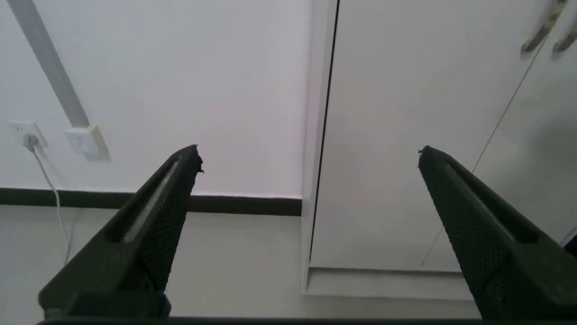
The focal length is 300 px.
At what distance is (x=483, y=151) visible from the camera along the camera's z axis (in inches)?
12.34

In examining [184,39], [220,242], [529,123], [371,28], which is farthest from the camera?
[220,242]

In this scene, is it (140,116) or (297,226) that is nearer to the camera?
(140,116)

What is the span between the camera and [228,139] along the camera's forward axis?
534mm

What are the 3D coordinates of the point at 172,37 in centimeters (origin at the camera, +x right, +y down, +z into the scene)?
(-16.7, -19.1, 43.1)

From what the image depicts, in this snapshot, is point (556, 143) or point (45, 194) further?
point (45, 194)

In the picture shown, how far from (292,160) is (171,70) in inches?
10.17

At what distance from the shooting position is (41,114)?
1.673 feet

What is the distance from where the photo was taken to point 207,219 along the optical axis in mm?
628

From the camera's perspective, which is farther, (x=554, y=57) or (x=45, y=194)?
(x=45, y=194)

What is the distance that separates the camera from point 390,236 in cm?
41.2

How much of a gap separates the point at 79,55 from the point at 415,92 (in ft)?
1.592

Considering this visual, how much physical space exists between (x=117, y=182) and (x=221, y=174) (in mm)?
220

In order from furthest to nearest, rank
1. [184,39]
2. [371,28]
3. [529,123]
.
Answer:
[184,39] → [529,123] → [371,28]

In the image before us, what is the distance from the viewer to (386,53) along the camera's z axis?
0.817 feet

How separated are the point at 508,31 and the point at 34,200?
0.846 metres

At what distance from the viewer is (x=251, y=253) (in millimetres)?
577

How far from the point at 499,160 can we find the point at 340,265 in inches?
10.42

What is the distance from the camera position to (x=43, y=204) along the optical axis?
2.075ft

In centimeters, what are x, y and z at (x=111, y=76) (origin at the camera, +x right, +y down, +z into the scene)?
(-28.0, -14.5, 46.7)

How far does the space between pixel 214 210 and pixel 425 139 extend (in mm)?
458

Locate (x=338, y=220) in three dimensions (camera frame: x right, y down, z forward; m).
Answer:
(0.070, 0.072, 0.387)

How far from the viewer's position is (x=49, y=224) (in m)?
0.612
